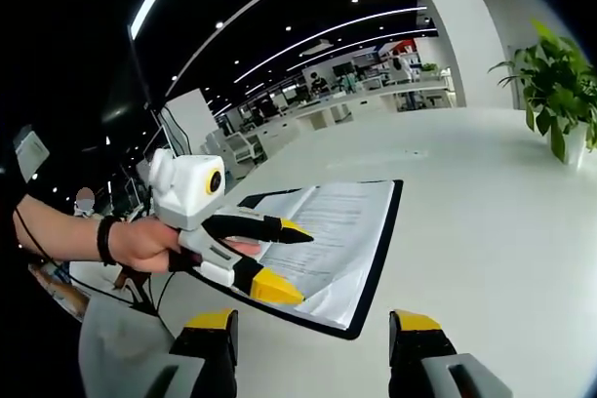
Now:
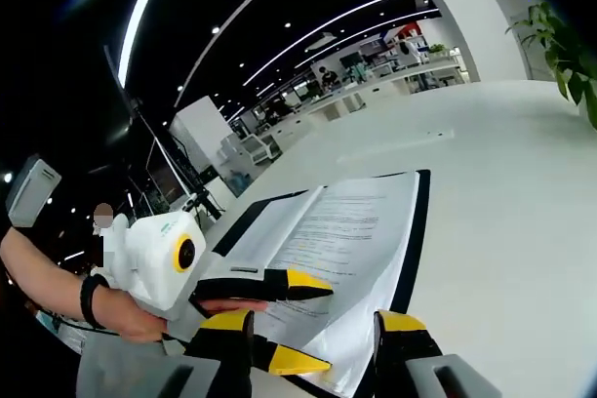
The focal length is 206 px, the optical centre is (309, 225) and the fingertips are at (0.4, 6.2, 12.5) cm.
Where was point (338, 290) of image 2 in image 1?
[328, 257]
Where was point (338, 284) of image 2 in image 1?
[329, 252]
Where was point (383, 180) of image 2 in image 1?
[365, 185]
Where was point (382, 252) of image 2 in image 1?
[363, 236]
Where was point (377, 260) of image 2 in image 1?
[359, 241]
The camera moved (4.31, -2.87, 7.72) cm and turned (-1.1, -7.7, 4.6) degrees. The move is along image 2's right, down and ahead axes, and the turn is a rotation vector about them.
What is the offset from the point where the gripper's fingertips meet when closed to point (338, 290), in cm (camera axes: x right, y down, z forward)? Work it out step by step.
Same point in image 1: (328, 257)
Lens distortion: small
Corrected for the turn = (328, 257) rotated by (1.1, 7.7, -4.6) degrees = (359, 251)
Parallax in y = 251 − 290 = -39 px
Pixels from centre = 251 − 225 = 26 px
Depth = (focal length × move down − pixels from centre × move ahead) / parallax = (206 × (-2.87) − 26 × 7.72) / (-39) = (-591.22 − 200.72) / (-39) = -791.94 / (-39) = 20.3 cm
Right of the camera ≈ 3.0 cm
Down from the camera ≈ 6.7 cm
Offset = (right, down, depth) − fingertips = (3.0, 6.7, 20.3) − (0.4, 6.2, 12.5) = (2.6, 0.5, 7.8) cm
Would the fingertips close on that exact spot? no
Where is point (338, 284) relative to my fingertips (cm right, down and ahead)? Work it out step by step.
Same point in image 1: (329, 252)
Lens distortion: small
Corrected for the turn = (329, 252) rotated by (1.1, 7.7, -4.6) degrees = (359, 246)
Parallax in y = 246 − 284 = -38 px
Pixels from centre = 246 − 225 = 21 px
Depth = (focal length × move down − pixels from centre × move ahead) / parallax = (206 × (-2.87) − 21 × 7.72) / (-38) = (-591.22 − 162.12) / (-38) = -753.34 / (-38) = 19.8 cm
Right of the camera ≈ 2.9 cm
Down from the camera ≈ 5.9 cm
Offset = (right, down, depth) − fingertips = (2.9, 5.9, 19.8) − (0.4, 6.2, 12.5) = (2.5, -0.3, 7.3) cm
Would the fingertips close on that exact spot? no
